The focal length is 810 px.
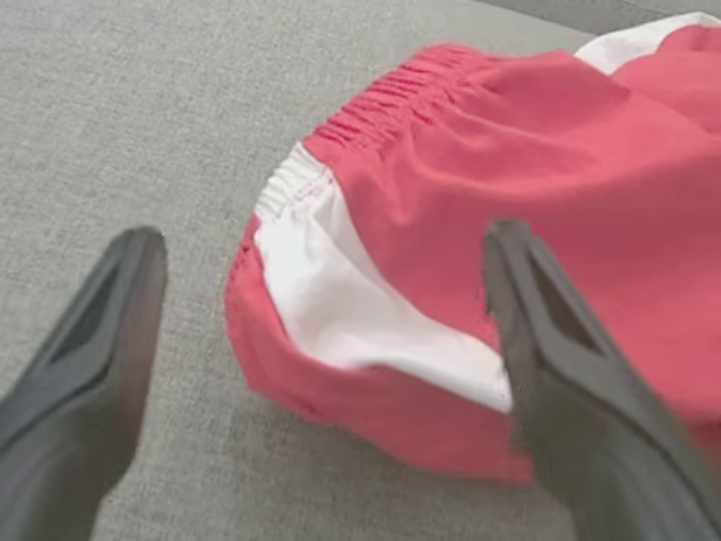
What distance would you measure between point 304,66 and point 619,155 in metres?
0.165

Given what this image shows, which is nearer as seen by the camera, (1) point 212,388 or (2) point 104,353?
(2) point 104,353

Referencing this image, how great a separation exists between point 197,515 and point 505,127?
0.370 feet

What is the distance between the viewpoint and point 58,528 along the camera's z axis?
70 mm

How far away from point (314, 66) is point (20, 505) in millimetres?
276

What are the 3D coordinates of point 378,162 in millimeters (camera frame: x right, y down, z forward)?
(4, -24, 176)

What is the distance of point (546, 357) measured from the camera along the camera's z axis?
0.271 feet

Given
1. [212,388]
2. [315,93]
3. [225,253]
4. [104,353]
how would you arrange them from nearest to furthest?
[104,353]
[212,388]
[225,253]
[315,93]

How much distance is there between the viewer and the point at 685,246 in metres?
0.191

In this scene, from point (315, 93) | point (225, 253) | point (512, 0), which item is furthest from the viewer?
point (512, 0)

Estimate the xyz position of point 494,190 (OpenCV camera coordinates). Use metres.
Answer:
(0.029, -0.017, 0.173)

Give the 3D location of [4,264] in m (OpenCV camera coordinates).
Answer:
(-0.098, -0.002, 0.218)

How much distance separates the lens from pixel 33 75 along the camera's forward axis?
11.03 inches

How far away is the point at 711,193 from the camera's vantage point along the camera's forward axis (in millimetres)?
191

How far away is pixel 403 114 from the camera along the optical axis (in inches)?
7.20

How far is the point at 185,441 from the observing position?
0.196m

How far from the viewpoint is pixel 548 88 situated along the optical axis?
0.198 m

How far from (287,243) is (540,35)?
298mm

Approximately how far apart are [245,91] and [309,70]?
1.41 inches

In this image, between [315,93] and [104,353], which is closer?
[104,353]

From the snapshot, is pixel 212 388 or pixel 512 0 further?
pixel 512 0

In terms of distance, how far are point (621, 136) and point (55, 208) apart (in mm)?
159

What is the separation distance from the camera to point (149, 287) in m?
0.093
